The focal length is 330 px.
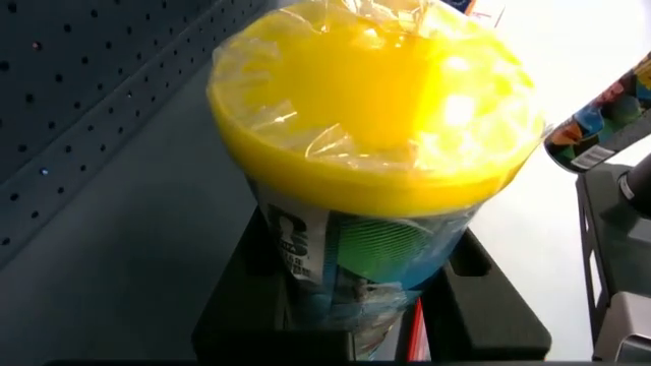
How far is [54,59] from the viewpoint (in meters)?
0.247

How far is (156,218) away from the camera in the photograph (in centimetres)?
28.6

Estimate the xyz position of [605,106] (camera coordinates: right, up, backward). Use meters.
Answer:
(0.302, 0.088, -0.358)

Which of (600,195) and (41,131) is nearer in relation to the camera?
(41,131)

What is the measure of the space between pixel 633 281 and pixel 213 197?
0.469 m

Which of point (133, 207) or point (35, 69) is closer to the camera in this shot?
point (35, 69)

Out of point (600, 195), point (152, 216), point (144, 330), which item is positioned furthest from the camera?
point (600, 195)

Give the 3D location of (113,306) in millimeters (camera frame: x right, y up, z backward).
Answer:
(-154, -86, -241)

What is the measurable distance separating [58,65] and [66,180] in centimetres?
9.3

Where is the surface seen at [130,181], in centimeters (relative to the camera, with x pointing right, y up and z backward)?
(-17.9, 0.6, -30.6)

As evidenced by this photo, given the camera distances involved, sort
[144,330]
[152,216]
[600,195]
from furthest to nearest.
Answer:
[600,195]
[152,216]
[144,330]

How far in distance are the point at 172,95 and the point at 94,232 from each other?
7.02 inches

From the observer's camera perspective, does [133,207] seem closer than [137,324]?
No

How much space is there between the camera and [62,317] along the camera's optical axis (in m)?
0.234

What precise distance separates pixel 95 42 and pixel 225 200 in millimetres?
167

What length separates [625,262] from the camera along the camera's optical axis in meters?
0.395

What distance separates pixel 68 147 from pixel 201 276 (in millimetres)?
159

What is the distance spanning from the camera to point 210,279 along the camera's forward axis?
25.7 centimetres

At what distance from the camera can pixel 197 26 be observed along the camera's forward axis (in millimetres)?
390

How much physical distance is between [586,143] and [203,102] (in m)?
0.442

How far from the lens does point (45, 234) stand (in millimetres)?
269

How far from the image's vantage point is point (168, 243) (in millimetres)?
273

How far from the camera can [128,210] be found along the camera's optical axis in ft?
0.944
